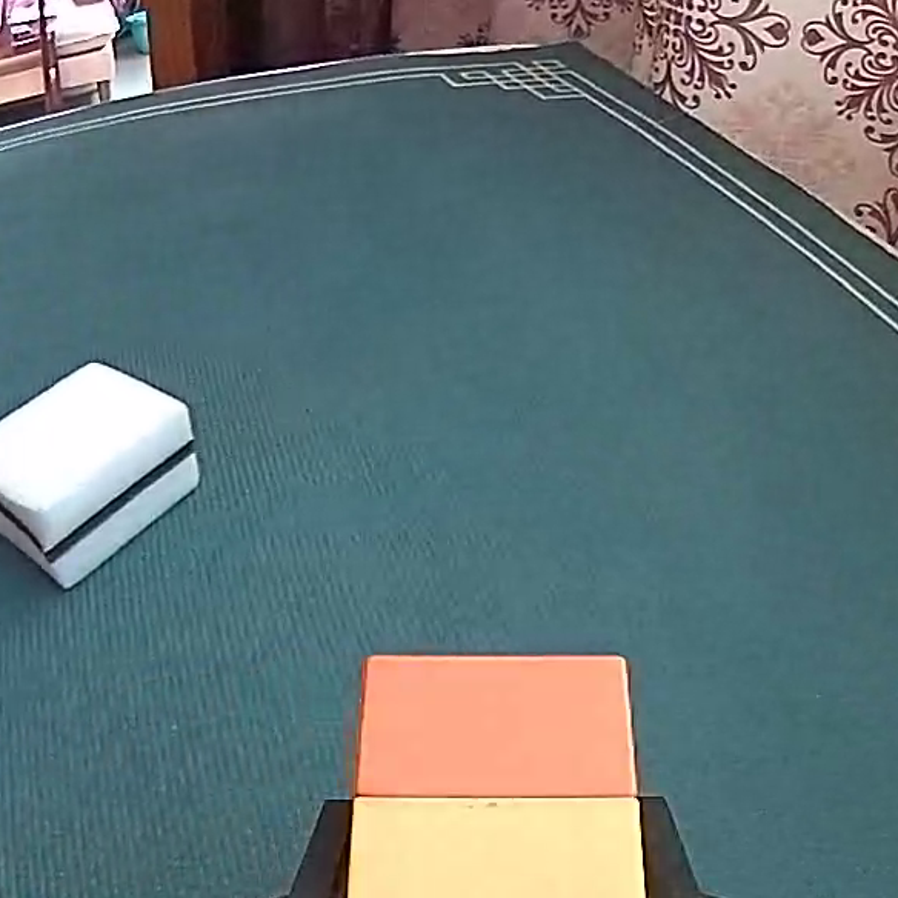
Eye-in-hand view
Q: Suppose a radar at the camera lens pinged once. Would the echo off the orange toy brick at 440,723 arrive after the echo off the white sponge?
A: No
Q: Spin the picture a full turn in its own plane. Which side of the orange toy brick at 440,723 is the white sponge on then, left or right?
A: Left
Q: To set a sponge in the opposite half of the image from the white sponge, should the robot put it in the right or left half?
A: Right
